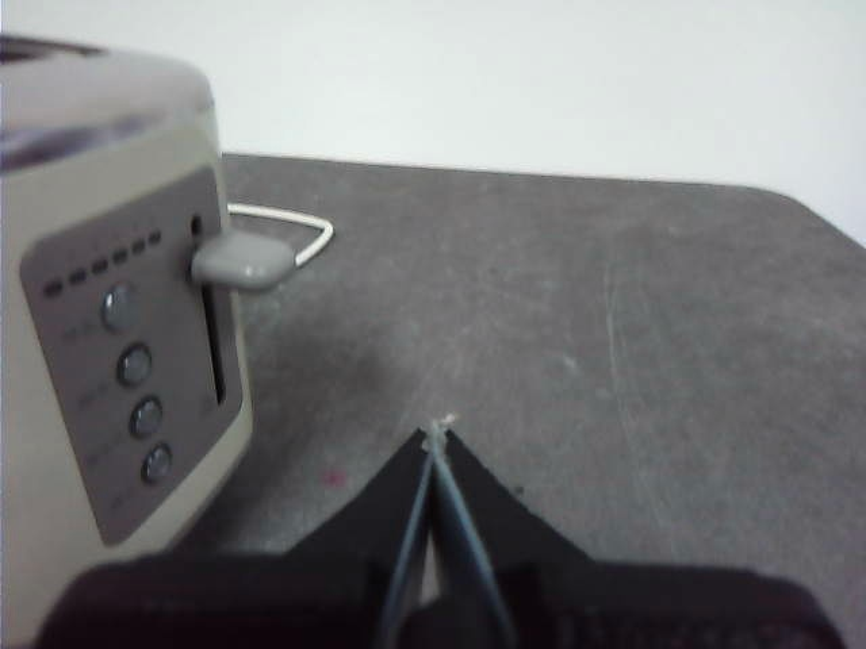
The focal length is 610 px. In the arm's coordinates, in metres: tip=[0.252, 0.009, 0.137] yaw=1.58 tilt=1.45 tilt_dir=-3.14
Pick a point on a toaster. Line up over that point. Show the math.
Toaster: pixel (115, 284)
Going straight down, the gripper lands: below the picture
Offset right in the picture ≈ -0.095 m
Offset up in the picture ≈ 0.053 m
Picture right, in the arm's axes = (cos(yaw), sin(yaw)) = (cos(1.58), sin(1.58)) = (-0.009, 1.000)
Picture up, in the arm's axes = (-sin(yaw), cos(yaw)) = (-1.000, -0.009)
Move = offset right · picture right + offset up · picture up = -0.095 · (-0.009, 1.000) + 0.053 · (-1.000, -0.009) = (-0.052, -0.095) m
Target = tip + move = (0.252, 0.009) + (-0.052, -0.095) = (0.200, -0.086) m
Distance to move = √((-0.052)² + (-0.095)²) = 0.108 m
Already lined up (within 0.02 m)? 0.108 ≥ 0.02, so no
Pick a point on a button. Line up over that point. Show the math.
Button: pixel (134, 365)
Going straight down, the gripper lands: below the picture
Offset right in the picture ≈ -0.094 m
Offset up in the picture ≈ 0.054 m
Picture right, in the arm's axes = (cos(yaw), sin(yaw)) = (cos(1.58), sin(1.58)) = (-0.009, 1.000)
Picture up, in the arm's axes = (-sin(yaw), cos(yaw)) = (-1.000, -0.009)
Move = offset right · picture right + offset up · picture up = -0.094 · (-0.009, 1.000) + 0.054 · (-1.000, -0.009) = (-0.053, -0.094) m
Target = tip + move = (0.252, 0.009) + (-0.053, -0.094) = (0.199, -0.085) m
Distance to move = √((-0.053)² + (-0.094)²) = 0.108 m
Already lined up (within 0.02 m)? 0.108 ≥ 0.02, so no
